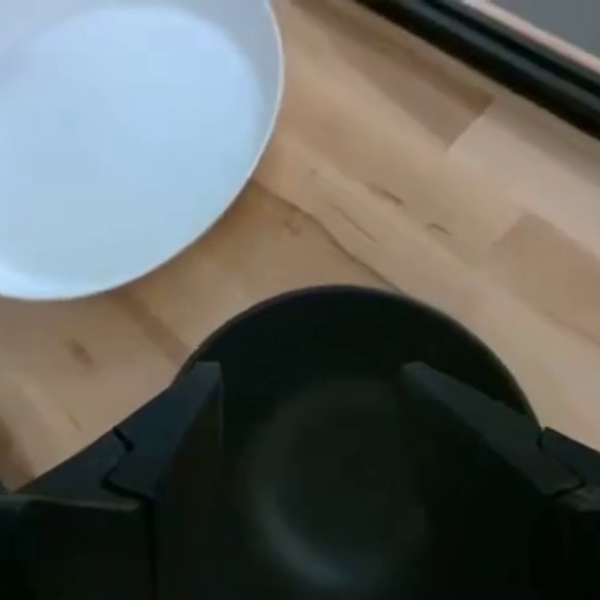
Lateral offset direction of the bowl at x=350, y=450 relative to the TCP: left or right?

right

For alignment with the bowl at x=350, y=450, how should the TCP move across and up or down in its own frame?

0.026 metres right; 0.097 metres down

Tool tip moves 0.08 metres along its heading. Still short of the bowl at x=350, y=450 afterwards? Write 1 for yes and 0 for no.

1

